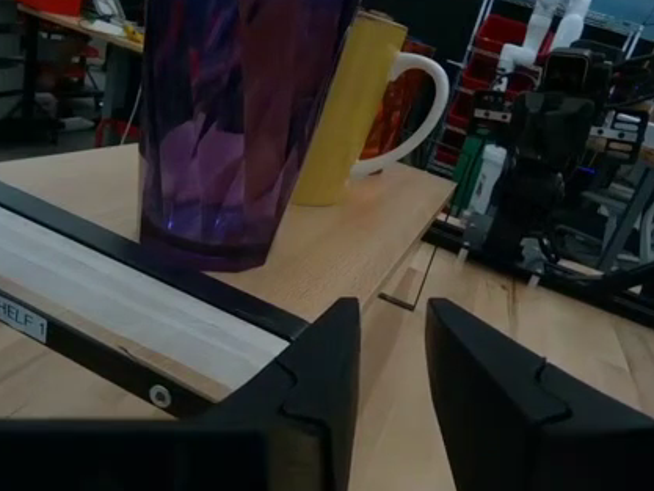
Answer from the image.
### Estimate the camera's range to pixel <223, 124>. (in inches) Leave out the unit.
7.8

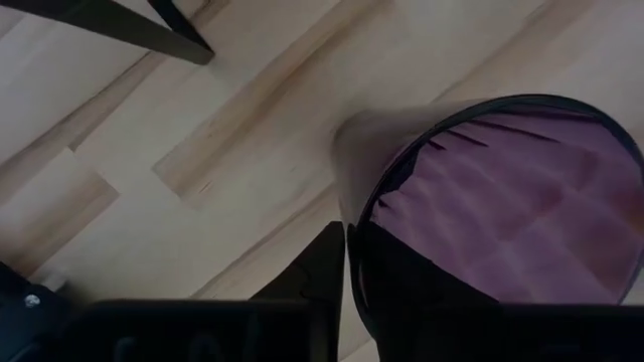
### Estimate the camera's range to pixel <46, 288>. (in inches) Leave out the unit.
9.0

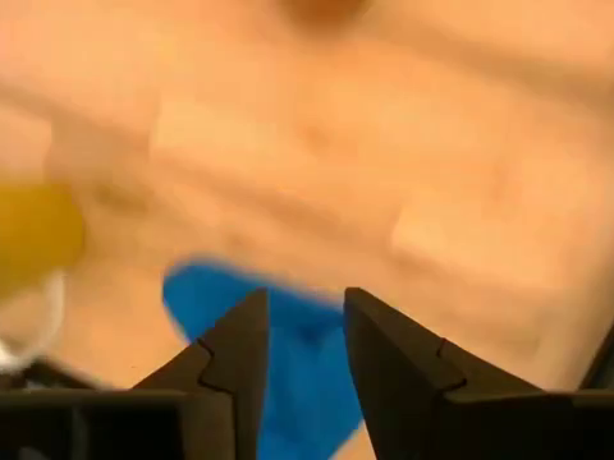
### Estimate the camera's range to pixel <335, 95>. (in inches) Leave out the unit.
11.7

